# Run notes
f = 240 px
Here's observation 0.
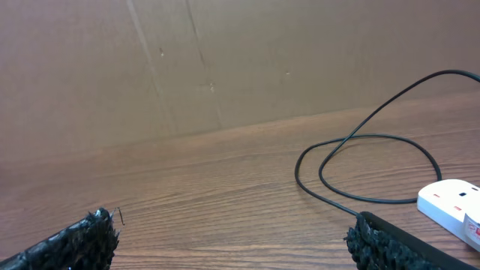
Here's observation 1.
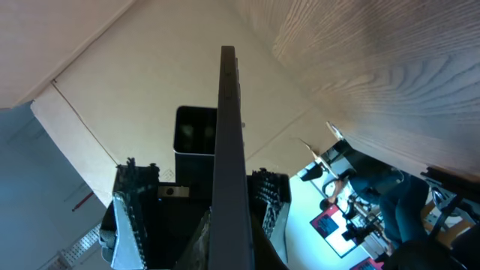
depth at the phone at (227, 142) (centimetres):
9
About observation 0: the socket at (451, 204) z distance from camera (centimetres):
26
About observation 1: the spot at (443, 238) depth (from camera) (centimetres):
32
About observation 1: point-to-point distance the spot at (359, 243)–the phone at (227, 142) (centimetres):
266
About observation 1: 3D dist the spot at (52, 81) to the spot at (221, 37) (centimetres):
61
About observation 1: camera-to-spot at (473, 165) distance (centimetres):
31
